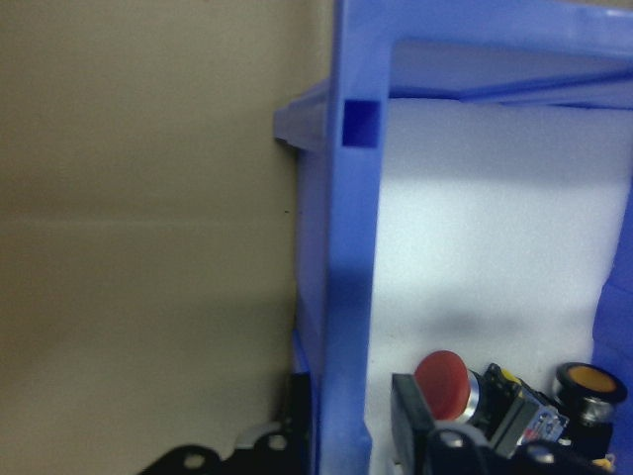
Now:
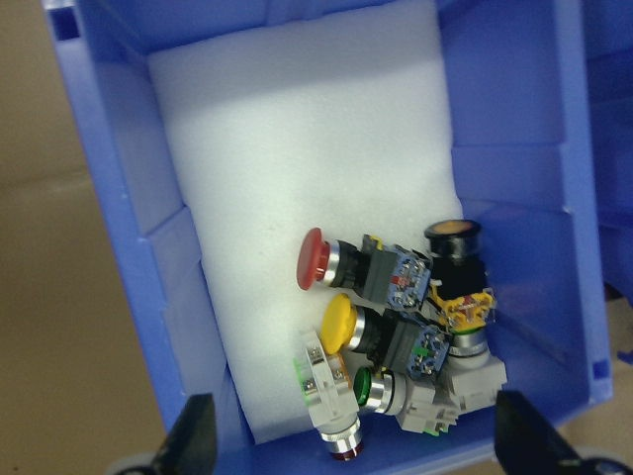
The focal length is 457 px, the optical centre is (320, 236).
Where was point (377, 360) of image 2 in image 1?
out of view
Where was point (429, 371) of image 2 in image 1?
out of view
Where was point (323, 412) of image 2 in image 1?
out of view
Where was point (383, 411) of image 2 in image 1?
out of view
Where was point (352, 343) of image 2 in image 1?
out of view
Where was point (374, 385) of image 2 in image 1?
out of view
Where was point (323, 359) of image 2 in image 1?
out of view
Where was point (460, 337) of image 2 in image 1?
out of view
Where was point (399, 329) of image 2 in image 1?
out of view
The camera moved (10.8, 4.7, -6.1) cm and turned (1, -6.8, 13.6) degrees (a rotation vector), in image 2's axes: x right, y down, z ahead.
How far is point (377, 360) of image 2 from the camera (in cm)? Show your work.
In image 1: out of view, so can't triangulate
Depth by eye ≈ 28.3 cm
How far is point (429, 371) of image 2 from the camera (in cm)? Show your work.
In image 1: out of view, so can't triangulate
Depth by eye ≈ 28.5 cm
